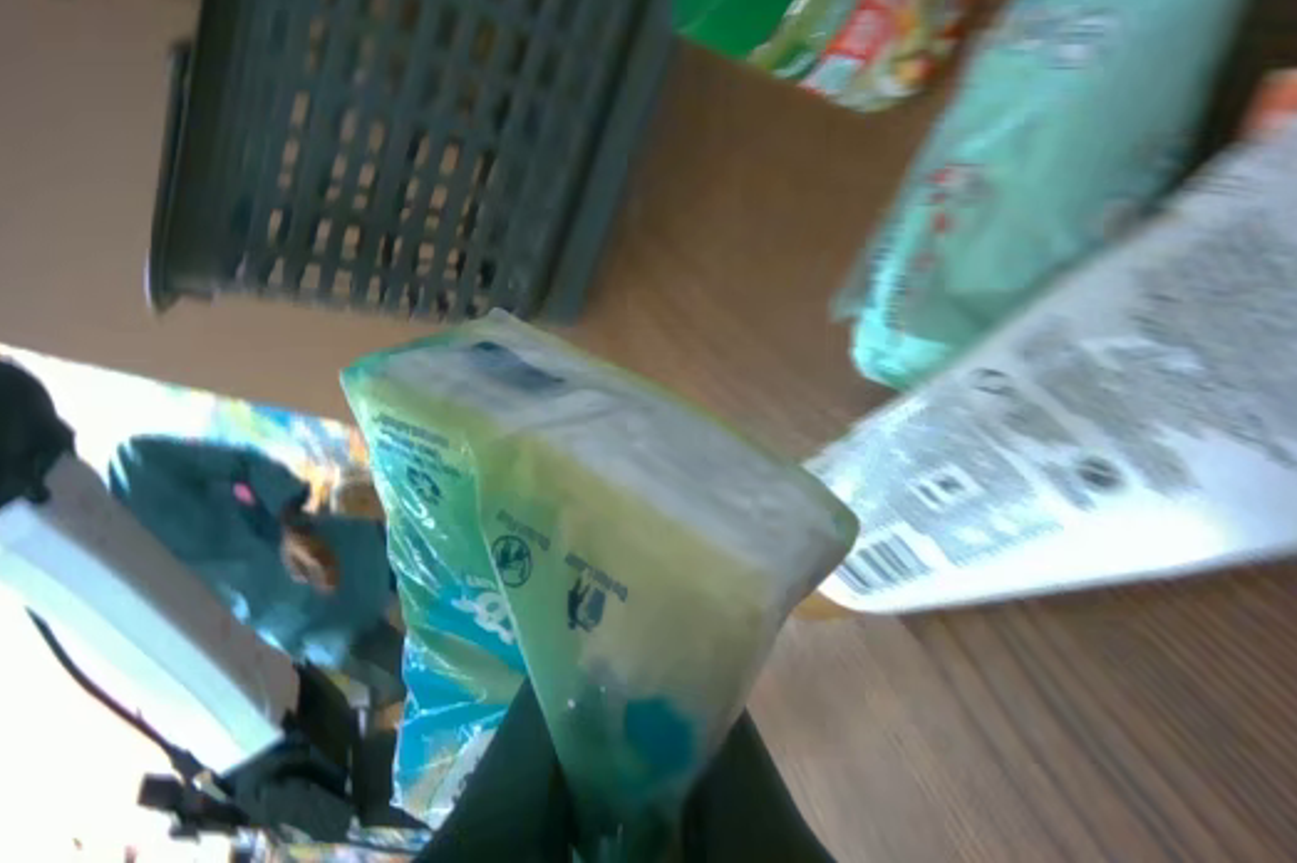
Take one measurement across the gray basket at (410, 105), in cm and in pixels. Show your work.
Physical size ≈ 29.1 cm
Edges: (167, 145), (633, 145)
Size in pixels = 633 − 167 = 466 px
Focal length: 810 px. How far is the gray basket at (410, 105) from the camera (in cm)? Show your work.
Depth = focal length × physical size / size in pixels = 810 × 29.1 / 466 = 50.6 cm
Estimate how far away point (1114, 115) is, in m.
0.174
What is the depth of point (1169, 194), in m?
0.187
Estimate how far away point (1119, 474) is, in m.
0.142
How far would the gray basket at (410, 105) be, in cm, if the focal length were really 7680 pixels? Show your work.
Depth = focal length × physical size / size in pixels = 7680 × 29.1 / 466 = 479.6 cm
